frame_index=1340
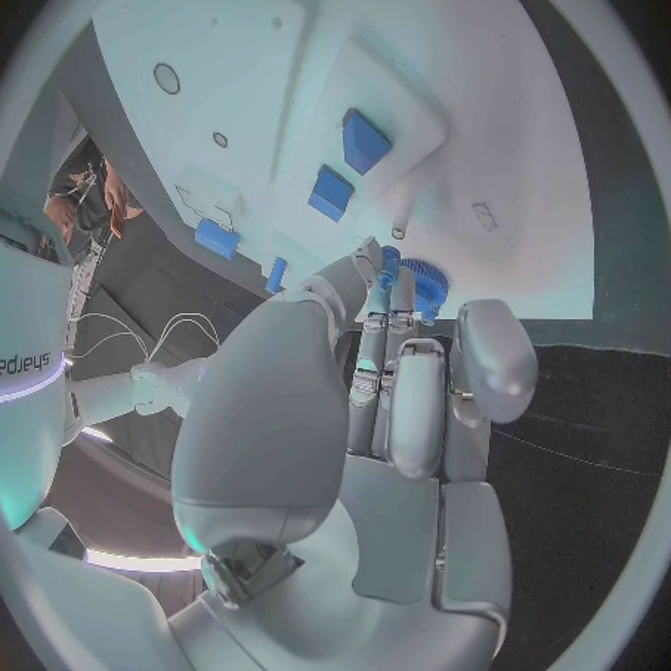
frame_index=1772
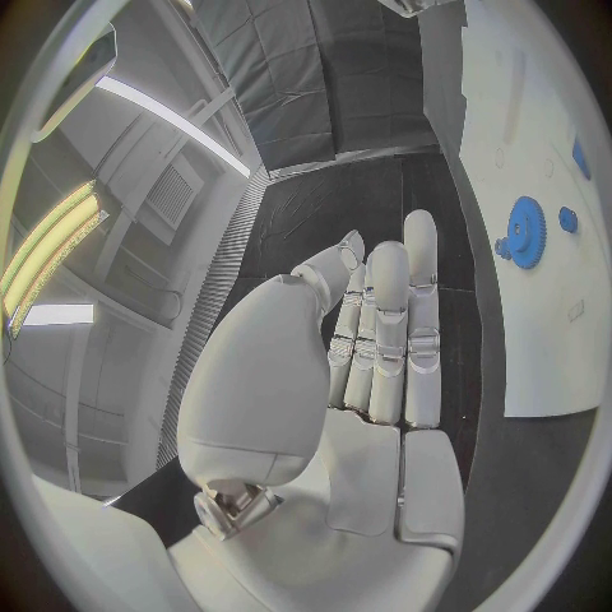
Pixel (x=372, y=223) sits 788 mm from the camera.
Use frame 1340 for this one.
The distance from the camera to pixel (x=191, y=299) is 1214 mm.
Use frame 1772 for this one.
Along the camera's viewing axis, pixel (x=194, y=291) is 1573 mm out.
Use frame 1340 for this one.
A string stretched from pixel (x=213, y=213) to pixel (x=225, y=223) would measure 17 mm.
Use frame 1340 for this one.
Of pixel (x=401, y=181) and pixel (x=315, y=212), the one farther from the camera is pixel (x=315, y=212).
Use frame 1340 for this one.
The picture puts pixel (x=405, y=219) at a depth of 116 mm.
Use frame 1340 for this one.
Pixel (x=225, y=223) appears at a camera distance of 197 mm.
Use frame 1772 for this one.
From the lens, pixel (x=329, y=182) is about 1013 mm away.
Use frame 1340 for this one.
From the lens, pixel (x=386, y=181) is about 95 mm away.
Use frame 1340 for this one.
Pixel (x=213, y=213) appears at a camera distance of 182 mm.
